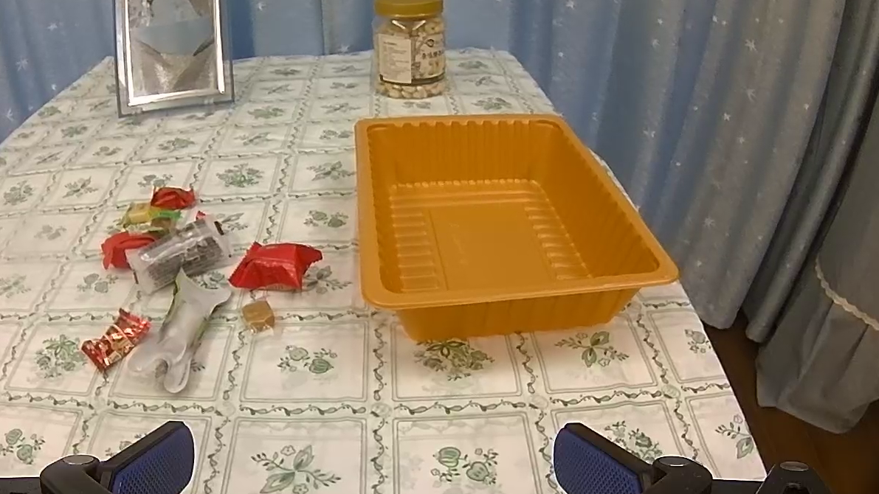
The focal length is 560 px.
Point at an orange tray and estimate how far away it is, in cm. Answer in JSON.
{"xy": [492, 225], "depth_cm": 49.5}
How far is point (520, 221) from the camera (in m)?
0.502
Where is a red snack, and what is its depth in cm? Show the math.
Pixel: (266, 265)
Endpoints: (275, 288), (276, 244)
Apparent span = √((276 - 275)² + (288 - 244)²) = 44 px
Physical span ≈ 3.5 cm
Distance = focal length × physical span / apparent span = 560 × 3.5 / 44 = 44.5 cm
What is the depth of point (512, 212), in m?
0.510
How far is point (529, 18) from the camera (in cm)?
93.6
